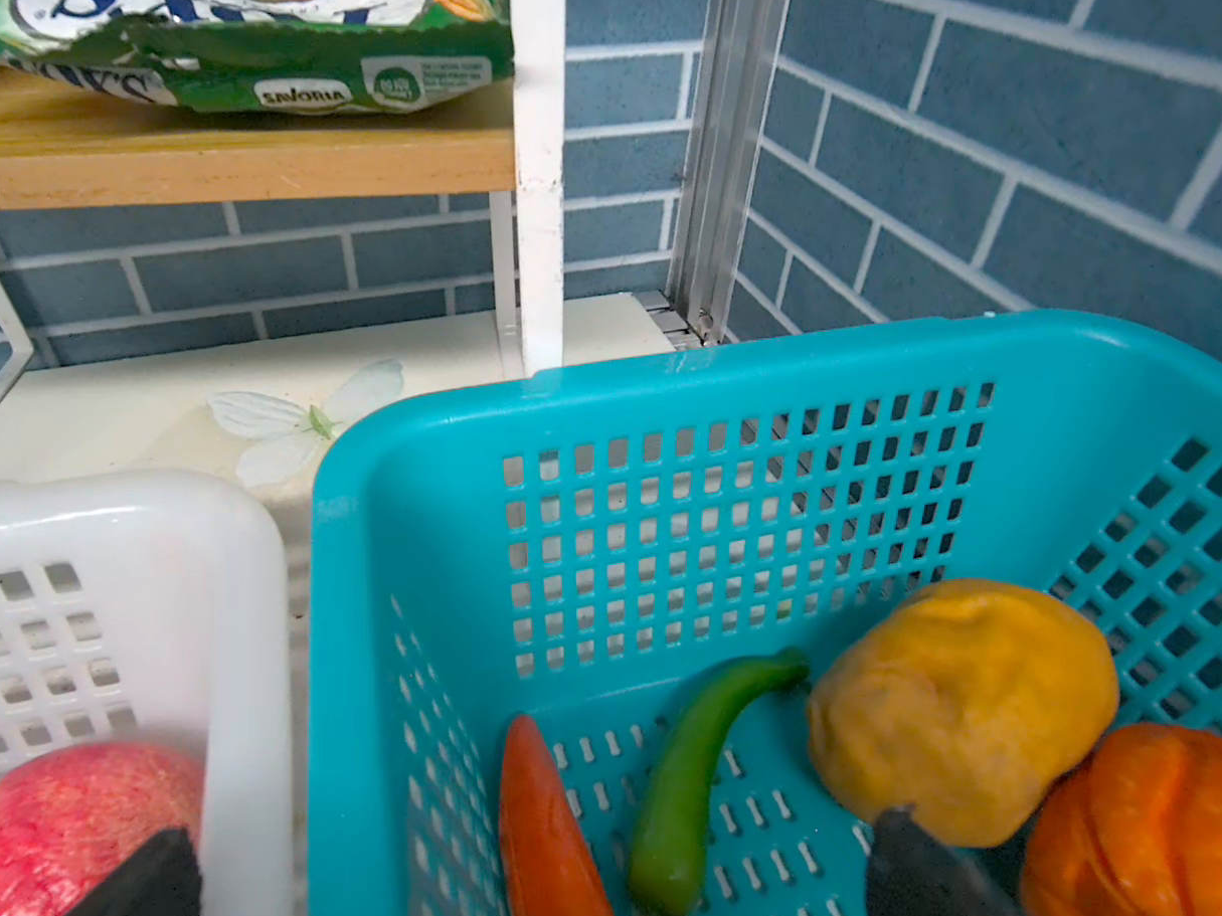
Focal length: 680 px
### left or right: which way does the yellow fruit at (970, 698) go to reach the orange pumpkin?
right

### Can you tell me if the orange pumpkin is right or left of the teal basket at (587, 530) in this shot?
right

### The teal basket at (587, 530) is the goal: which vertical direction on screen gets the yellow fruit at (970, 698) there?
up

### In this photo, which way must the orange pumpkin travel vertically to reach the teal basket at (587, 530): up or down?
up

